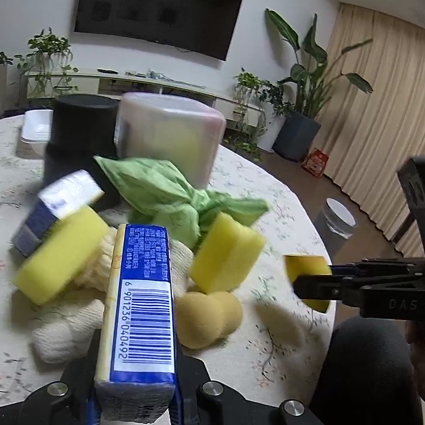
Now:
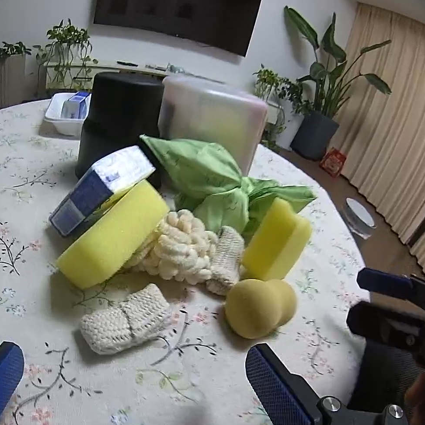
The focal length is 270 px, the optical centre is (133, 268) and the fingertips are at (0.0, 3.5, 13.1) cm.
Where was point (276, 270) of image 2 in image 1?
[221, 282]
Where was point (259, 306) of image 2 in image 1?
[196, 318]
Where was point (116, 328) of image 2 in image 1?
[62, 341]
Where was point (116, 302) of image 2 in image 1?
[66, 316]
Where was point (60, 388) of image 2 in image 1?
[18, 392]
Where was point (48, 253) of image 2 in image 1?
[11, 272]
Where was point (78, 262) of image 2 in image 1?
[27, 283]
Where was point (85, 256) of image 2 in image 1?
[31, 278]
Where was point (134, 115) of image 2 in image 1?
[89, 137]
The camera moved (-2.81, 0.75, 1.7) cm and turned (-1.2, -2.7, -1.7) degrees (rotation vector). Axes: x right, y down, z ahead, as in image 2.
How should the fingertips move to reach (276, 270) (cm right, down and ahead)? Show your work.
Same point in image 1: (221, 282)
Lens distortion: too large to triangulate
Estimated depth ≈ 18.1 cm
Right of the camera ≈ 10.6 cm
Down from the camera ≈ 0.2 cm
Offset = (right, down, depth) - fingertips = (10.6, 0.2, 18.1) - (0.0, 3.5, 13.1) = (10.6, -3.3, 5.0) cm
Would closing now pinch that exact spot? no
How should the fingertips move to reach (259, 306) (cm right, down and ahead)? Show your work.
Same point in image 1: (196, 318)
Lens distortion: too large to triangulate
Estimated depth ≈ 15.2 cm
Right of the camera ≈ 7.7 cm
Down from the camera ≈ 2.4 cm
Offset = (right, down, depth) - fingertips = (7.7, 2.4, 15.2) - (0.0, 3.5, 13.1) = (7.7, -1.1, 2.1) cm
Would closing now pinch that exact spot? no
